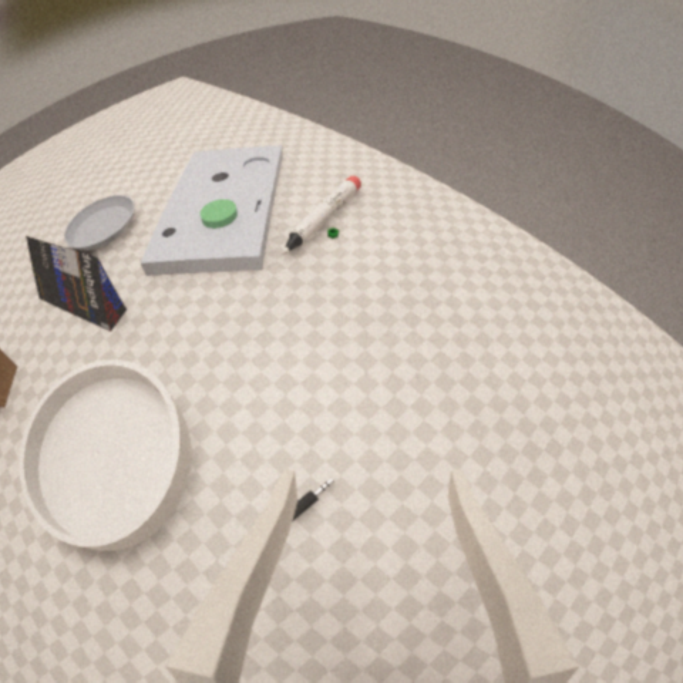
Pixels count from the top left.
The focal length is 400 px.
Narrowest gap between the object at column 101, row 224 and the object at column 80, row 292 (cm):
3.5
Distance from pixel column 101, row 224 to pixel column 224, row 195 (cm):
13.9
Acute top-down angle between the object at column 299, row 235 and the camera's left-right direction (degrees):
61
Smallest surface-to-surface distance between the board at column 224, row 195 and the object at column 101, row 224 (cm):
3.7
